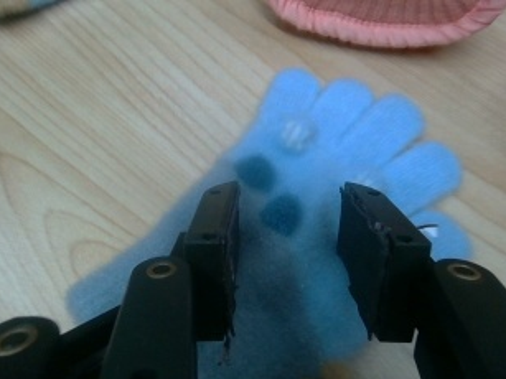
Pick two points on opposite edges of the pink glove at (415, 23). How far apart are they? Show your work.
Actual span ~ 7.7 cm
Endpoints: (292, 23), (488, 23)
Apparent span = 488 - 292 = 196 px
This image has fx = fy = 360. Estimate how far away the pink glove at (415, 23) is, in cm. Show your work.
Depth = focal length * actual span / apparent span = 360 * 7.7 / 196 = 14.1 cm
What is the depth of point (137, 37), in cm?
15.4
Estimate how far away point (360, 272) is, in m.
0.08
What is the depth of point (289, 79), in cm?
14.6
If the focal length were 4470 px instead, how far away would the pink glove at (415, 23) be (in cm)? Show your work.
Depth = focal length * actual span / apparent span = 4470 * 7.7 / 196 = 175.6 cm
